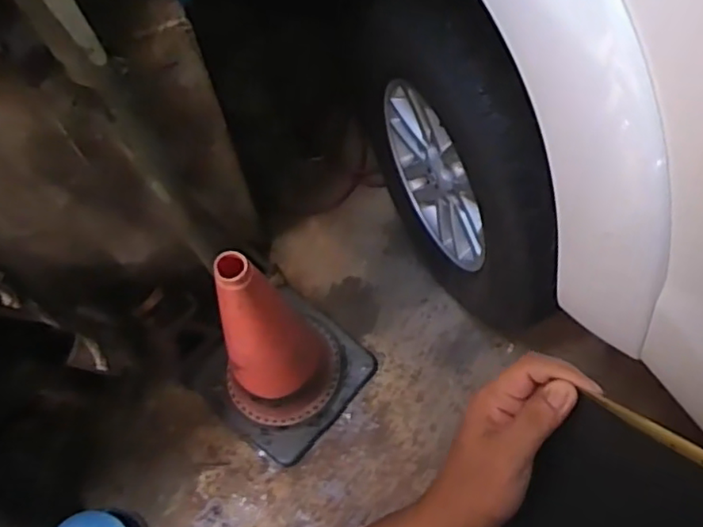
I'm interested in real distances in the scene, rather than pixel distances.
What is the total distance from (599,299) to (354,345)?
0.843m

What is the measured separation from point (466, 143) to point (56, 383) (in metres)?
1.104

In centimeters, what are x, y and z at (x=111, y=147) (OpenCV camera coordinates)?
(-42.3, -20.5, 111.0)

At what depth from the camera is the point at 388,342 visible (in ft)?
5.417

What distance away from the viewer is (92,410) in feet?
4.959

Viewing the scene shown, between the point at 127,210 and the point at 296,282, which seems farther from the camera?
the point at 296,282

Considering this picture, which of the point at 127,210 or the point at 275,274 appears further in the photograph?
the point at 275,274

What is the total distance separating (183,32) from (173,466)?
1076 millimetres

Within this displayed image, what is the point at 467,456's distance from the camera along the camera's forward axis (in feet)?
1.210

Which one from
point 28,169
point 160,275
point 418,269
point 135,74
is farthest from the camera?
point 418,269

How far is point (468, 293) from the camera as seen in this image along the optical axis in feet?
4.922

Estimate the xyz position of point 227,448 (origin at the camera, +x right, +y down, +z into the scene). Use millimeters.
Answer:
(-316, 477, 1557)

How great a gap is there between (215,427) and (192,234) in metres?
0.514

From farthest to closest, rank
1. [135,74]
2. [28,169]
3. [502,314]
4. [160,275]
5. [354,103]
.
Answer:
[354,103], [160,275], [502,314], [28,169], [135,74]

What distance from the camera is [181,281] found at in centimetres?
150.6

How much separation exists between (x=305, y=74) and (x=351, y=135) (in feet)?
0.780

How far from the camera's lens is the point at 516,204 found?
105.9cm

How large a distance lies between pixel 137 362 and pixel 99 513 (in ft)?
1.180

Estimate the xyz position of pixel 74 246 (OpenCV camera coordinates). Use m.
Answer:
(-0.602, -0.036, 1.371)

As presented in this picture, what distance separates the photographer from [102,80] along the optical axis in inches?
35.53

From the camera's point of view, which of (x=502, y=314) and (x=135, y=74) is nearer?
(x=135, y=74)

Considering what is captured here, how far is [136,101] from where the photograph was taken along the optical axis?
3.256ft

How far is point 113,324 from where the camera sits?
1.513 m
